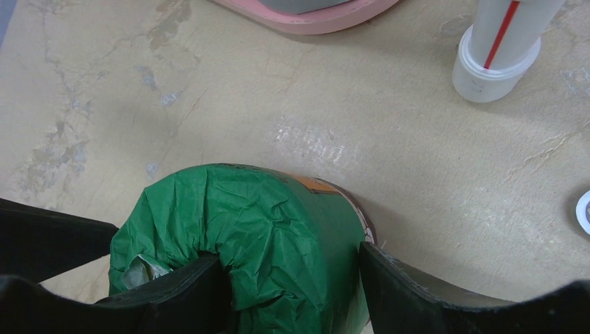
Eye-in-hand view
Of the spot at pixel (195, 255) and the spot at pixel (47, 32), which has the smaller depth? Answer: the spot at pixel (195, 255)
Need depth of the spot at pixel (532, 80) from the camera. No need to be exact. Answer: 177mm
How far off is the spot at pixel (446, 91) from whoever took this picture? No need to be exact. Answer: 194mm
